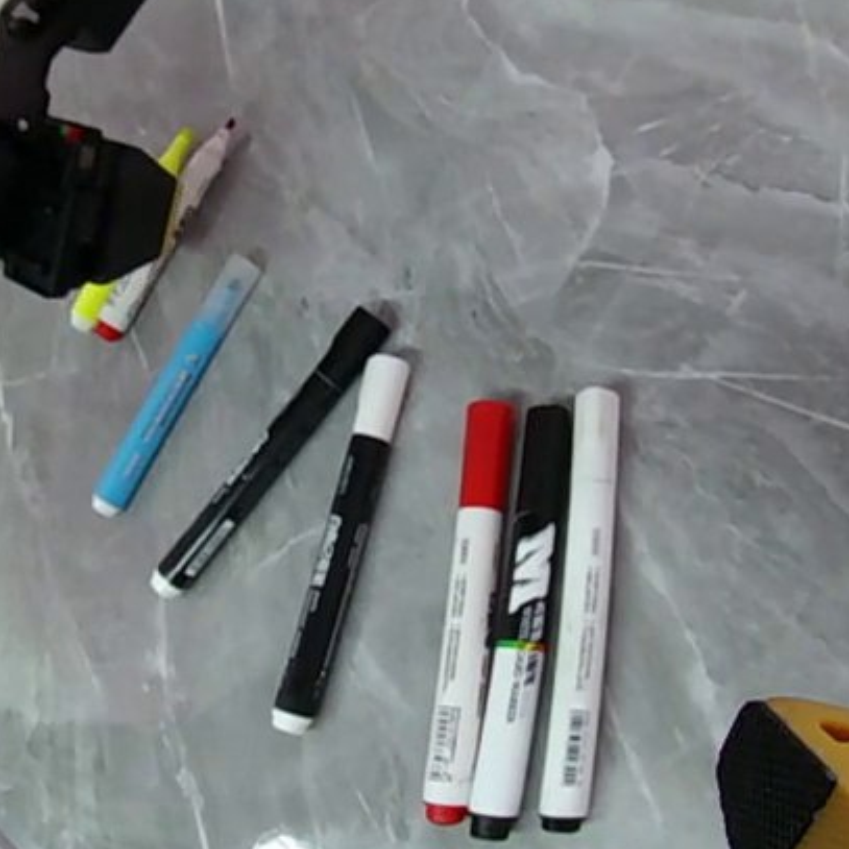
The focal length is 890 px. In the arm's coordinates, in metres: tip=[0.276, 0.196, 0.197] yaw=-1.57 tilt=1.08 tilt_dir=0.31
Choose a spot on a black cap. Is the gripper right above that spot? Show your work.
Black cap: at (547, 441)
Where the gripper would land: (670, 751)
Gap right in the picture: about -0.028 m
Gap up in the picture: about 0.107 m
Picture right, in the arm's axes = (cos(yaw), sin(yaw)) = (cos(-1.57), sin(-1.57)) = (0.001, -1.000)
Picture up, in the arm's axes = (-sin(yaw), cos(yaw)) = (1.000, 0.001)
Move = gap right * picture right + gap up * picture up = -0.028 * (0.001, -1.000) + 0.107 * (1.000, 0.001) = (0.107, 0.028) m
New position = tip + move = (0.276, 0.196) + (0.107, 0.028) = (0.383, 0.224) m
Distance to move = sqrt(0.107^2 + 0.028^2) = 0.111 m
Lined up (within 0.02 m)? 0.111 >= 0.02, so no
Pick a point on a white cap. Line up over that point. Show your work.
White cap: at (597, 422)
Where the gripper would land: (670, 751)
Gap right in the picture: about -0.010 m
Gap up in the picture: about 0.109 m
Picture right, in the arm's axes = (cos(yaw), sin(yaw)) = (cos(-1.57), sin(-1.57)) = (0.001, -1.000)
Picture up, in the arm's axes = (-sin(yaw), cos(yaw)) = (1.000, 0.001)
Move = gap right * picture right + gap up * picture up = -0.010 * (0.001, -1.000) + 0.109 * (1.000, 0.001) = (0.109, 0.010) m
New position = tip + move = (0.276, 0.196) + (0.109, 0.010) = (0.385, 0.206) m
Distance to move = sqrt(0.109^2 + 0.010^2) = 0.109 m
Lined up to begin with (within 0.02 m)? 0.109 >= 0.02, so no
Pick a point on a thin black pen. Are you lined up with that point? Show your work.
Thin black pen: at (272, 449)
Where the gripper would land: (670, 751)
Gap right in the picture: about -0.140 m
Gap up in the picture: about 0.130 m
Picture right, in the arm's axes = (cos(yaw), sin(yaw)) = (cos(-1.57), sin(-1.57)) = (0.001, -1.000)
Picture up, in the arm's axes = (-sin(yaw), cos(yaw)) = (1.000, 0.001)
Move = gap right * picture right + gap up * picture up = -0.140 * (0.001, -1.000) + 0.130 * (1.000, 0.001) = (0.130, 0.140) m
New position = tip + move = (0.276, 0.196) + (0.130, 0.140) = (0.406, 0.336) m
Distance to move = sqrt(0.130^2 + 0.140^2) = 0.191 m
Lined up (within 0.02 m)? 0.191 >= 0.02, so no
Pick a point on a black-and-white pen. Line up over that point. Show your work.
Black-and-white pen: at (347, 539)
Where the gripper would land: (670, 751)
Gap right in the picture: about -0.106 m
Gap up in the picture: about 0.088 m
Picture right, in the arm's axes = (cos(yaw), sin(yaw)) = (cos(-1.57), sin(-1.57)) = (0.001, -1.000)
Picture up, in the arm's axes = (-sin(yaw), cos(yaw)) = (1.000, 0.001)
Move = gap right * picture right + gap up * picture up = -0.106 * (0.001, -1.000) + 0.088 * (1.000, 0.001) = (0.088, 0.106) m
New position = tip + move = (0.276, 0.196) + (0.088, 0.106) = (0.364, 0.302) m
Distance to move = sqrt(0.088^2 + 0.106^2) = 0.138 m
Lined up to begin with (within 0.02 m)? 0.138 >= 0.02, so no
